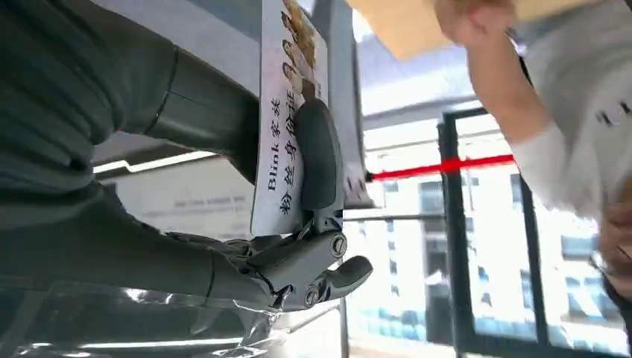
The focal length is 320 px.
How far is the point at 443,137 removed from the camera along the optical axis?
3.508m

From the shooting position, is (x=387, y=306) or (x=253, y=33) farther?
(x=387, y=306)

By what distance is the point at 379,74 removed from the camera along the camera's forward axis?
99.59 inches

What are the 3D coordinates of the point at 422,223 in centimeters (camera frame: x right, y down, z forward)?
(116.0, 45.7, 351.6)

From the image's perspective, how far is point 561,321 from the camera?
2.862m

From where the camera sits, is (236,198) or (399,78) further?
(236,198)

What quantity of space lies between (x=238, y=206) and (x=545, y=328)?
3191 millimetres

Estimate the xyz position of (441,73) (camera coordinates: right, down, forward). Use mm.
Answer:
(1001, -866, 2574)

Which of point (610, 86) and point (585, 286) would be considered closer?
point (610, 86)

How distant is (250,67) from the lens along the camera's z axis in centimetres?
221.4

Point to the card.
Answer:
(287, 112)

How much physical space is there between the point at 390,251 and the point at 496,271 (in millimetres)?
1067

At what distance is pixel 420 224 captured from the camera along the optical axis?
3.527m

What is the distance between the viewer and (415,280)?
11.523 feet

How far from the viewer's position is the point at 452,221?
3.318m

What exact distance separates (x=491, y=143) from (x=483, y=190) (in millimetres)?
520

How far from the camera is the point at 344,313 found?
12.608ft

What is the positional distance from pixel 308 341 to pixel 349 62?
2826 millimetres
